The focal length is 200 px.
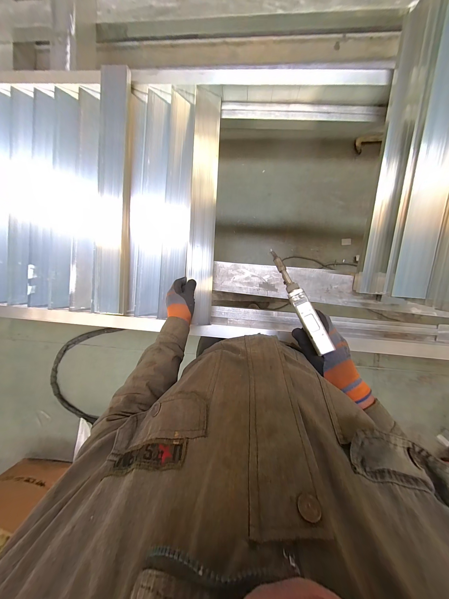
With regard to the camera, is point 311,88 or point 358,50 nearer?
point 311,88

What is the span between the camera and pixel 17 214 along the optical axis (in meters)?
0.667

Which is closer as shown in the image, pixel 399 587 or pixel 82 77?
pixel 399 587

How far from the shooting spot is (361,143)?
1.307 metres

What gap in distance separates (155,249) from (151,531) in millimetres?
629

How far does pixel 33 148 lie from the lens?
0.649m

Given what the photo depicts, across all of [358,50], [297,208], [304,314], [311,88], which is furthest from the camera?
[297,208]

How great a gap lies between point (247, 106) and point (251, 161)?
0.784 m

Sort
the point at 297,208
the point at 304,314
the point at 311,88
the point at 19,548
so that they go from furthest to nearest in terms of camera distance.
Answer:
the point at 297,208
the point at 311,88
the point at 304,314
the point at 19,548

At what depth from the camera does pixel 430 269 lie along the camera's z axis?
1.604 feet

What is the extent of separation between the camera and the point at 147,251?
0.649 meters

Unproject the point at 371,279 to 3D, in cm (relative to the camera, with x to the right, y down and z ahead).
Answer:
(42.3, -5.8, 57.9)

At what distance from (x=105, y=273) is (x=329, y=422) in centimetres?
65.0

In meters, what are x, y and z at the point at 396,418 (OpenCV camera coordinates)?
(1.238, 0.857, 1.445)

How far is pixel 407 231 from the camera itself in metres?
0.476

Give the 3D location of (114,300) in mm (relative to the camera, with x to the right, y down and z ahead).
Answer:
(-335, 3, 610)

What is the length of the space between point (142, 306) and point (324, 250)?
1.257 m

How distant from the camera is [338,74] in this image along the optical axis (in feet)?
2.017

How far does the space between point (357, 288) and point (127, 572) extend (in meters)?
0.717

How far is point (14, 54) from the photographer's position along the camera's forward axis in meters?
0.857

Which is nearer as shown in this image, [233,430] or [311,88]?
[233,430]

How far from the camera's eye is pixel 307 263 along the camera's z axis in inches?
54.45

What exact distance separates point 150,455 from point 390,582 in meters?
0.206
